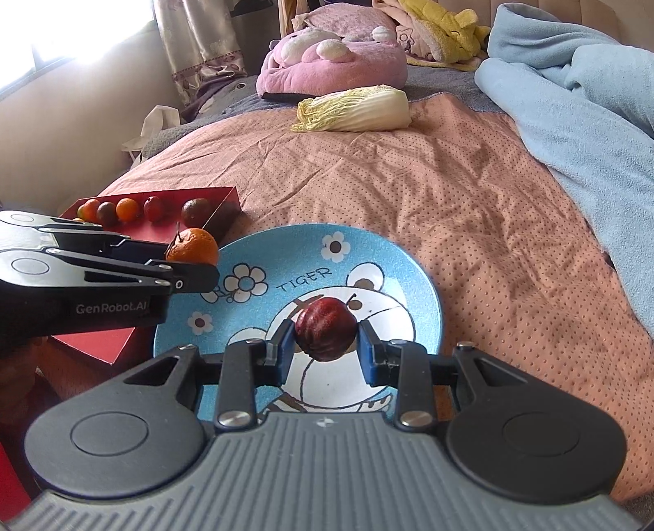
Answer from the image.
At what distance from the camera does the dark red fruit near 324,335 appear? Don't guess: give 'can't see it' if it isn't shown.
roughly 0.131 m

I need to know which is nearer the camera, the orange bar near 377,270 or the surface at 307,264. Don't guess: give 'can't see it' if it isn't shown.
can't see it

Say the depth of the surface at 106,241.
roughly 0.161 m

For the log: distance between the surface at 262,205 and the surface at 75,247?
roughly 0.225 m

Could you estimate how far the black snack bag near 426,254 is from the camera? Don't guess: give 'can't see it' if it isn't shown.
can't see it

